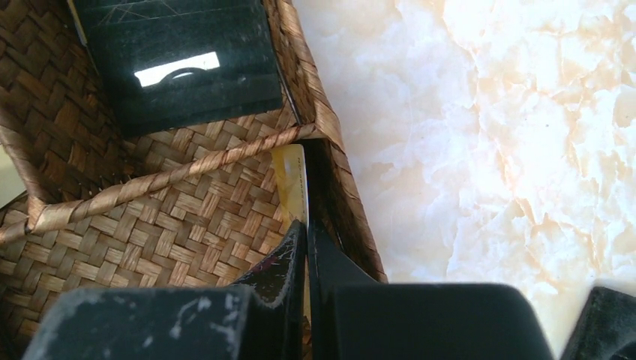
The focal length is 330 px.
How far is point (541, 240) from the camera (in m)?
0.226
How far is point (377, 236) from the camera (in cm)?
20.5
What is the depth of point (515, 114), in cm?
21.0
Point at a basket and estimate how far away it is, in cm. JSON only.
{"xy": [148, 210], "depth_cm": 17.7}
